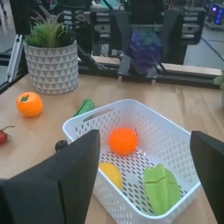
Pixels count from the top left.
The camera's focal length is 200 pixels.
how far forward along the approach axis is the green leafy vegetable at (161, 184) relative to the finger tips
Answer:
0.129 m
Whether the green leafy vegetable at (161, 184) is to the gripper's right.
Answer:
Yes
Looking at the gripper, is the orange fruit at (124, 141) off to its left or its right?
Answer:
Left
In the wrist-mounted camera's frame, is an up or a down shift needed to point at the green leafy vegetable at (161, 184)?
Answer:
Down
